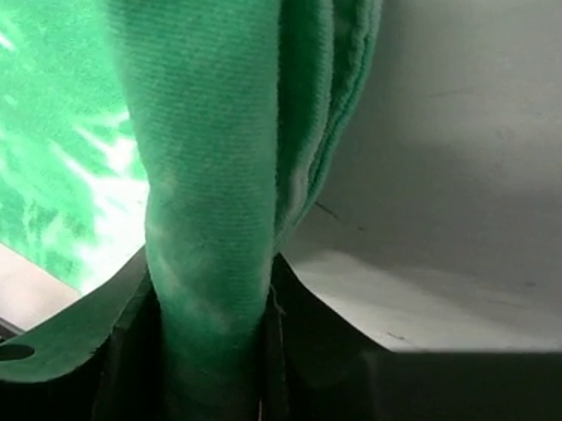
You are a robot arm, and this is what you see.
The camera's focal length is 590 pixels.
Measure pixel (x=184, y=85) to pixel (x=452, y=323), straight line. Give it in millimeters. 96 mm
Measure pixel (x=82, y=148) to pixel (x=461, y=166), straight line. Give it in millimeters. 102 mm
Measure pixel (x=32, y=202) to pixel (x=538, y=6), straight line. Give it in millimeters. 164 mm
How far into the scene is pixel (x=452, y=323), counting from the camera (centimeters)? Approximately 14.2 cm.
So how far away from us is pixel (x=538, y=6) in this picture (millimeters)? I'd say 83 mm.
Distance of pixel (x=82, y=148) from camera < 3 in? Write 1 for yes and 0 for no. 0
